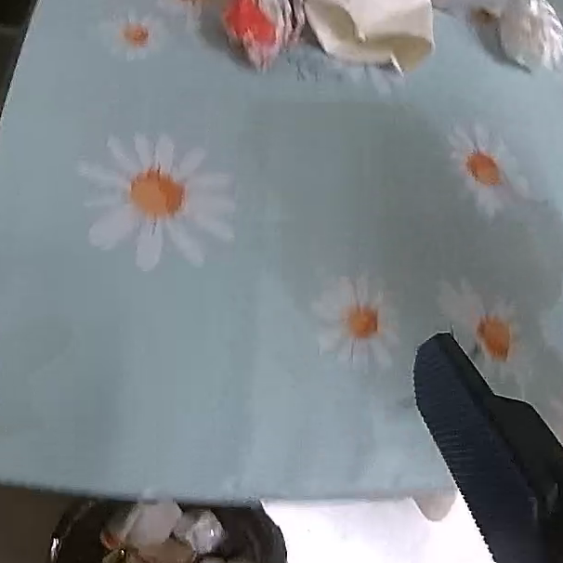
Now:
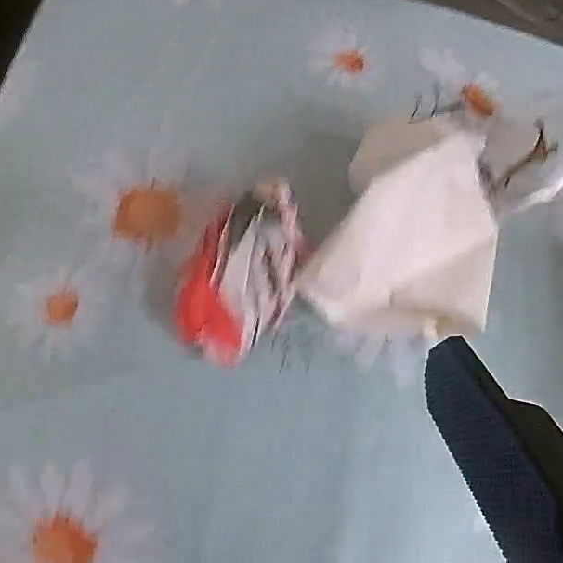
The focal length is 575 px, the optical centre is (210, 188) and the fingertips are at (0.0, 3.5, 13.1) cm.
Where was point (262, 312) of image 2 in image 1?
[287, 20]
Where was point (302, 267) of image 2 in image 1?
out of view
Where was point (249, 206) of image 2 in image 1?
out of view
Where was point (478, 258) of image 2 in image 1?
[421, 13]
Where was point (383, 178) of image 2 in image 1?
out of view
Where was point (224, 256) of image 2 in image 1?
out of view
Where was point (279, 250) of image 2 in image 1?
out of view
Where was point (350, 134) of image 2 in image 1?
out of view
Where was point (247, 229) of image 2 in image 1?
out of view
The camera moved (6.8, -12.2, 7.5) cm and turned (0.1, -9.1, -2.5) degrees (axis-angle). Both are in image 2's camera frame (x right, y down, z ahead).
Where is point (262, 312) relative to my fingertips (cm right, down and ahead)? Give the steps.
Match in image 1: (287, 20)
Lens distortion: small
Corrected for the turn = (287, 20) rotated by (-0.1, 9.1, 2.5) degrees = (390, 21)
Disparity in y = 21 - 312 = -291 px
Pixels from centre = 21 - 188 = -167 px
Depth = (focal length * move down - pixels from centre * move ahead) / disparity = (575 * (-12.2) - (-167) * 7.5) / (-291) = (-7015 - (-1252.5)) / (-291) = -5762.5 / (-291) = 19.8 cm
Right of the camera = (x - centre x) * depth / focal length = (262 - 210) * 19.8 / 575 = 1.8 cm
Down from the camera = (y - centre y) * depth / focal length = (312 - 188) * 19.8 / 575 = 4.3 cm
Offset = (right, down, depth) - fingertips = (1.8, 4.3, 19.8) - (0.0, 3.5, 13.1) = (1.8, 0.8, 6.7) cm
Is that point where the fingertips would close? no
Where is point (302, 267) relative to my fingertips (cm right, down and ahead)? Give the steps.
Match in image 1: out of view, so can't triangulate
Depth ~ 19.1 cm
Right of the camera = (x - centre x) * depth / focal length = (302 - 210) * 19.1 / 575 = 3.1 cm
Down from the camera = (y - centre y) * depth / focal length = (267 - 188) * 19.1 / 575 = 2.6 cm
Offset = (right, down, depth) - fingertips = (3.1, 2.6, 19.1) - (0.0, 3.5, 13.1) = (3.1, -0.9, 6.0) cm
Is that point where the fingertips would close? no
